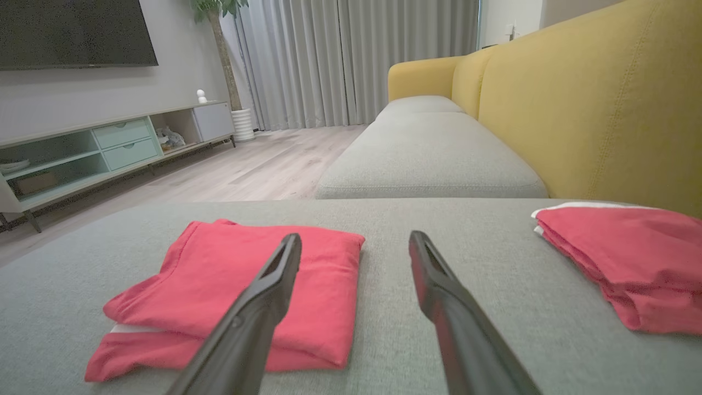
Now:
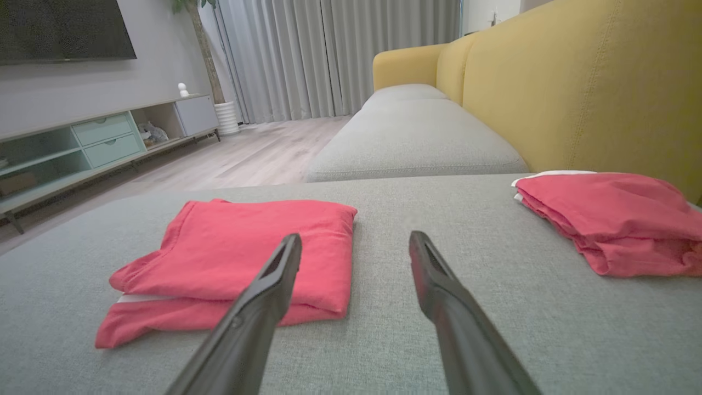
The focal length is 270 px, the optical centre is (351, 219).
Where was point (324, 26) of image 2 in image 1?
[342, 36]
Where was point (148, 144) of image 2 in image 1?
[165, 148]
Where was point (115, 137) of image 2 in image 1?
[133, 141]
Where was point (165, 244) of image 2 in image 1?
[165, 268]
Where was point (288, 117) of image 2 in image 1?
[303, 125]
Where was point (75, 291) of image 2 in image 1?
[73, 311]
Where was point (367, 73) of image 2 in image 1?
[382, 83]
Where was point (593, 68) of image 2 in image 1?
[620, 90]
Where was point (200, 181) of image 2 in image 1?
[213, 187]
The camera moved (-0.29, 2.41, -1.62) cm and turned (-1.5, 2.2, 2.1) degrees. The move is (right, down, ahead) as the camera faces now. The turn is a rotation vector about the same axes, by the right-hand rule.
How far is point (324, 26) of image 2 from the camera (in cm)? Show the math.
Same point in image 1: (342, 36)
Lens distortion: small
Without the rotation = (342, 36) rotated by (1.5, -2.2, -2.1) degrees = (324, 26)
Shift in x = 324 - 324 = 0 px, too small to triangulate
Depth ≈ 322.5 cm
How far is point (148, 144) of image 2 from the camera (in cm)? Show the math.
Same point in image 1: (165, 148)
Lens distortion: small
Without the rotation = (165, 148) rotated by (1.5, -2.2, -2.1) degrees = (145, 146)
Shift in x = 145 - 148 = -3 px, too small to triangulate
Depth ≈ 228.7 cm
